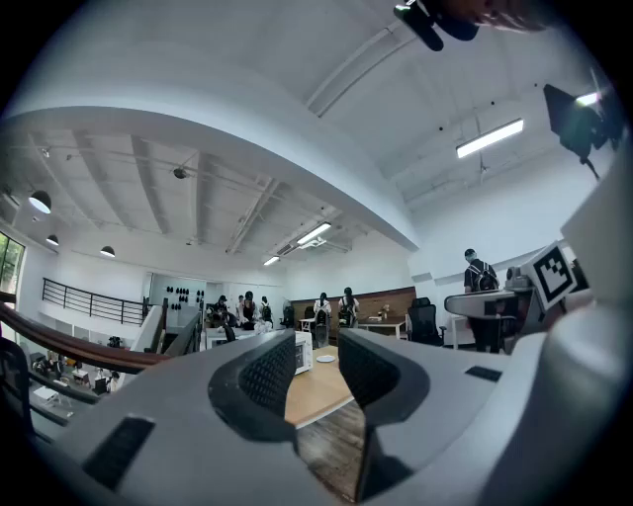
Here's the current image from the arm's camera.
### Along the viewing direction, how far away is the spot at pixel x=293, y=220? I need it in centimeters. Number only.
407.8

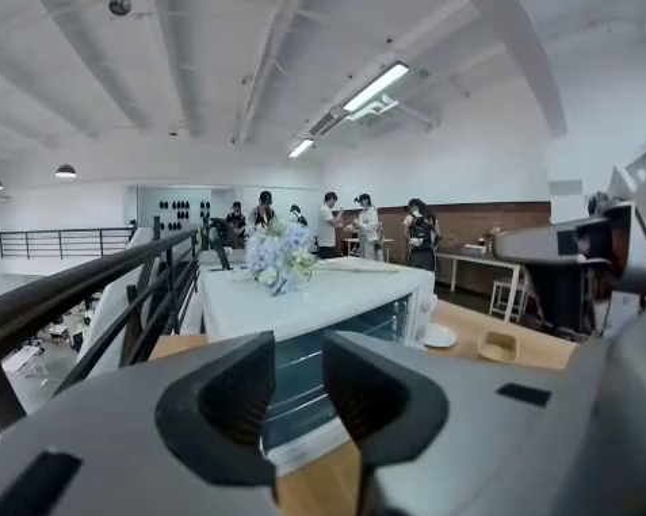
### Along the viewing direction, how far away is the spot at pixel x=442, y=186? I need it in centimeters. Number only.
317.5

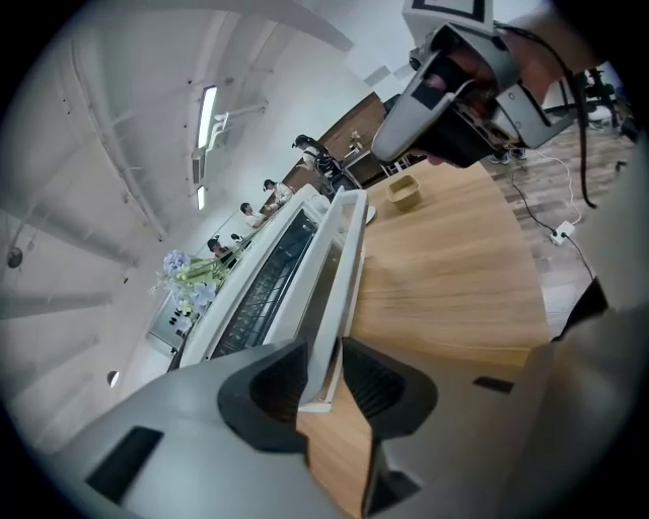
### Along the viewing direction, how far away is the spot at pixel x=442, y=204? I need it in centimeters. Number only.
35.7

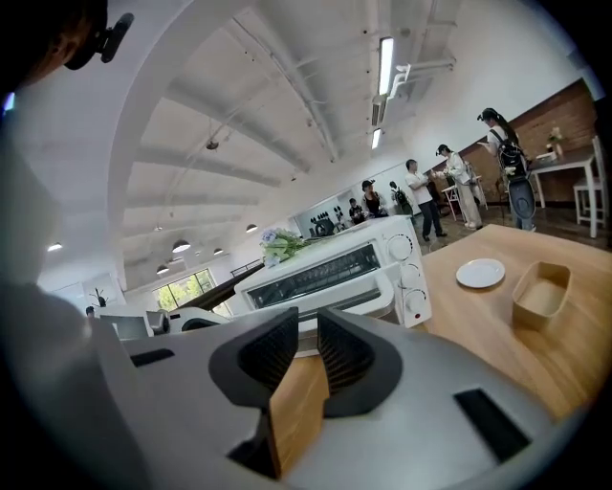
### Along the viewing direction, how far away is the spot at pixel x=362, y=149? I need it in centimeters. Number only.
486.9

